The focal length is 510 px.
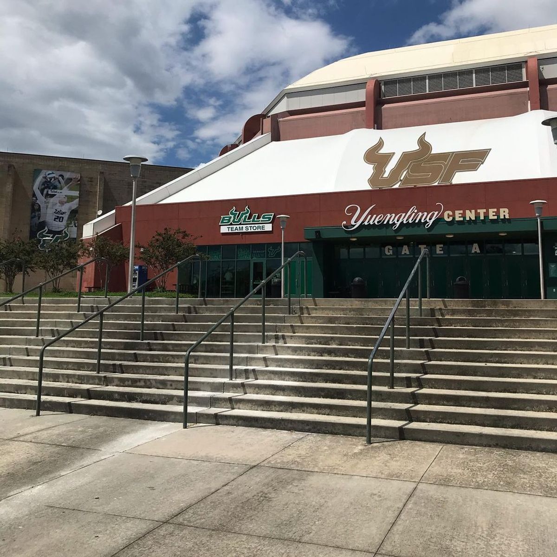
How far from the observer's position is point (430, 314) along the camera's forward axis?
9680 mm

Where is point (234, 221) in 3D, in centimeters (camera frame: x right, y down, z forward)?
(-237, -307, 2739)

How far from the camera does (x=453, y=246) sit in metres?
24.4

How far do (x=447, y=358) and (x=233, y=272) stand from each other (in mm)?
19884

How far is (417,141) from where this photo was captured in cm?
2984

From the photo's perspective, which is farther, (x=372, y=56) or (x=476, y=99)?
(x=372, y=56)

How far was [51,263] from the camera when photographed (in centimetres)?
2286

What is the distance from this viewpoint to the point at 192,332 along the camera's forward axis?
34.6 ft

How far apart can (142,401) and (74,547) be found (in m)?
4.55

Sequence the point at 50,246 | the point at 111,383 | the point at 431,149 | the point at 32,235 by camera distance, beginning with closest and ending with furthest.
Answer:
the point at 111,383
the point at 50,246
the point at 431,149
the point at 32,235

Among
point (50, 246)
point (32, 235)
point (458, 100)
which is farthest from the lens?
point (32, 235)

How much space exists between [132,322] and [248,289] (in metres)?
14.8

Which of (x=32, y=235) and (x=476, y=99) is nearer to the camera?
(x=476, y=99)

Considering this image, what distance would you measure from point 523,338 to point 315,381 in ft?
11.8

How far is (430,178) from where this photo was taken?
25.8 meters

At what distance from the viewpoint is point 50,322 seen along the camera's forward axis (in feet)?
40.4

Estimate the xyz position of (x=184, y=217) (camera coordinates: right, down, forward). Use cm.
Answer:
(-524, -340, 2842)

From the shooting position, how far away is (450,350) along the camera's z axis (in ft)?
27.1

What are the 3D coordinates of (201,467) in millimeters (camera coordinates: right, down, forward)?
(-841, 2071, 5551)

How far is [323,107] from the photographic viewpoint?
3662 cm

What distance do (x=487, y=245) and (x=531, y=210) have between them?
245 cm

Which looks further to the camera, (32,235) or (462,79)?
(32,235)

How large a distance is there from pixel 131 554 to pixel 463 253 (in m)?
22.9
